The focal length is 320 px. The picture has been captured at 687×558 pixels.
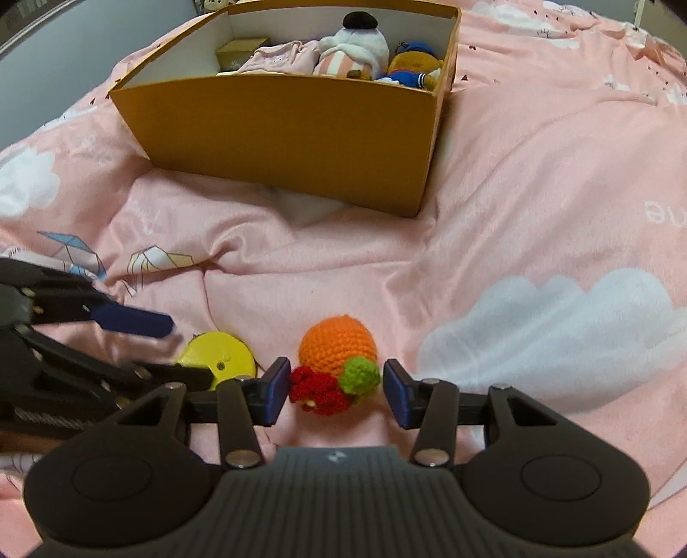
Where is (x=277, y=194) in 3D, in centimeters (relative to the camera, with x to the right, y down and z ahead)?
(-5.3, -8.5, 27.4)

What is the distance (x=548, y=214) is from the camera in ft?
0.505

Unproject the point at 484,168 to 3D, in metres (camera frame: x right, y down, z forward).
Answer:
(0.106, -0.087, 0.204)

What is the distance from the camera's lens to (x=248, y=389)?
101 millimetres

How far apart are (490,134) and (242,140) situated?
0.196m

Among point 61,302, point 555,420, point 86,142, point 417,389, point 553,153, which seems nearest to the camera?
point 555,420

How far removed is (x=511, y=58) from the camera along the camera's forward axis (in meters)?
0.325

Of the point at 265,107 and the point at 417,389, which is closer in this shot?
the point at 417,389

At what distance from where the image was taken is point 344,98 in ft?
0.527

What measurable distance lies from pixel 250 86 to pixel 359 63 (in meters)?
0.132

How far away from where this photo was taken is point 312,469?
0.052m

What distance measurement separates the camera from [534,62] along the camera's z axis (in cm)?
32.5

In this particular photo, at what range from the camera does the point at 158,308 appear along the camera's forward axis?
226 millimetres

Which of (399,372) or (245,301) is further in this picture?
(245,301)

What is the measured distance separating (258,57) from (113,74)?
0.404 metres

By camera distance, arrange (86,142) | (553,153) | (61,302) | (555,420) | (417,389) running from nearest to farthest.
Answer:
1. (555,420)
2. (417,389)
3. (61,302)
4. (553,153)
5. (86,142)

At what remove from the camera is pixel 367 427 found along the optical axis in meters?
0.181

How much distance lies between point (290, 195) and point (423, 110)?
0.151m

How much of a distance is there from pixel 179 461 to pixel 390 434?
150 mm

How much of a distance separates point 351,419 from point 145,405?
0.135 m

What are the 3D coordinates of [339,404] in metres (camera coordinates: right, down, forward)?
(0.001, 0.053, 0.141)

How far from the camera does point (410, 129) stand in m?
0.166

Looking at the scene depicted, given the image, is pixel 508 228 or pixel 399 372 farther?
pixel 508 228
